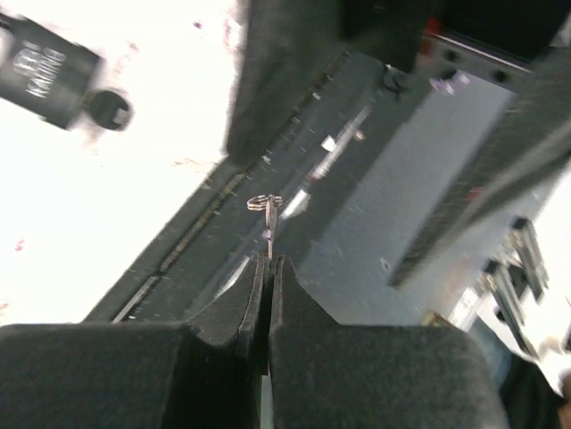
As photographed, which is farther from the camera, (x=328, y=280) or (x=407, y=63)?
(x=328, y=280)

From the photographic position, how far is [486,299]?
718 millimetres

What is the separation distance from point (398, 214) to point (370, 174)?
8.6cm

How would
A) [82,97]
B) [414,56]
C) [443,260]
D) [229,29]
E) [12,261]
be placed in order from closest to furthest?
1. [414,56]
2. [82,97]
3. [12,261]
4. [229,29]
5. [443,260]

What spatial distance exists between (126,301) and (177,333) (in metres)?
0.314

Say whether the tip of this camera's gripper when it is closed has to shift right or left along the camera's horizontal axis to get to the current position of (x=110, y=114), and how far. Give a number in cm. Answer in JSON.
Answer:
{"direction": "left", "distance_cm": 12.4}

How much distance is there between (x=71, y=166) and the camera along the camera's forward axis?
0.264 meters

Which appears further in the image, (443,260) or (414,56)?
(443,260)

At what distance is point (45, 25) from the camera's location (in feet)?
0.775

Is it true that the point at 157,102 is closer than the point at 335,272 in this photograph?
Yes

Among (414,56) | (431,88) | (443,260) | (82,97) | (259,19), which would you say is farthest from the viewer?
(443,260)

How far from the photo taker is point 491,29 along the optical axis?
12.8 centimetres

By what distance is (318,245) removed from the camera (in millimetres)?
422

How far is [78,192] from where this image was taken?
271mm

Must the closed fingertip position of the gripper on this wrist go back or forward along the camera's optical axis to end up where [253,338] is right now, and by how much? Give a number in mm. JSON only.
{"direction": "back", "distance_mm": 67}

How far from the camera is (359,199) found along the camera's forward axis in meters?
0.440

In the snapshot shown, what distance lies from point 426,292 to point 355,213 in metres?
0.241

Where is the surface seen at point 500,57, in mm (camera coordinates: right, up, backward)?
(80, 61, -130)

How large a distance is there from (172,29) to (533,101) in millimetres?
280

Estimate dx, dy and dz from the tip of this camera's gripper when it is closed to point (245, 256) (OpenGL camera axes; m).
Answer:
(-0.038, -0.021, -0.222)

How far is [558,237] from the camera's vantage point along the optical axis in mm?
841

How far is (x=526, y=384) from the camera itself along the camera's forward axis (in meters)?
0.944

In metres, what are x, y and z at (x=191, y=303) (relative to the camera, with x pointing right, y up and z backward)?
(-0.097, -0.084, -0.350)

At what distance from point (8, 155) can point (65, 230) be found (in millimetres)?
64

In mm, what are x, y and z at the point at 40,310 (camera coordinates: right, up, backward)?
(-198, -73, -276)

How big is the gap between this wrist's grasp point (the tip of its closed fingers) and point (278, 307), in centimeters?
6.0

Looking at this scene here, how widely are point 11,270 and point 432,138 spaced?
0.495 m
